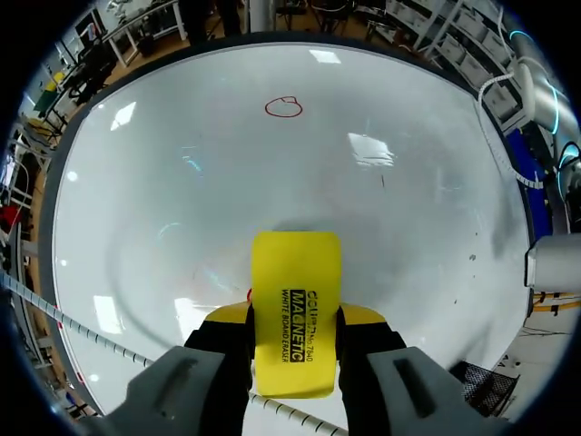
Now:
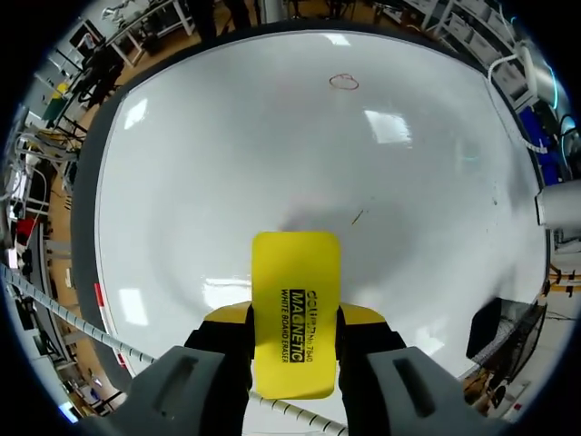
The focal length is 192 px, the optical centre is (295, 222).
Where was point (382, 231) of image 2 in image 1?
hidden
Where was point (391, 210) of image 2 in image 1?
hidden
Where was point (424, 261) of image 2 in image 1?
hidden
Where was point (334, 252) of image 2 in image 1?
moved
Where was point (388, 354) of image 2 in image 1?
on the gripper
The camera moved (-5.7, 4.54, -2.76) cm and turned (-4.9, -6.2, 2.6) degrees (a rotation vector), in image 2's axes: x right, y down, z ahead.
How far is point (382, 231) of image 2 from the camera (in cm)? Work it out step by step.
Same point in image 1: hidden, so can't triangulate
Depth: about 15.3 cm
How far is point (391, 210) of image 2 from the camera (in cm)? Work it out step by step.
Same point in image 1: hidden, so can't triangulate
Depth: about 15.4 cm
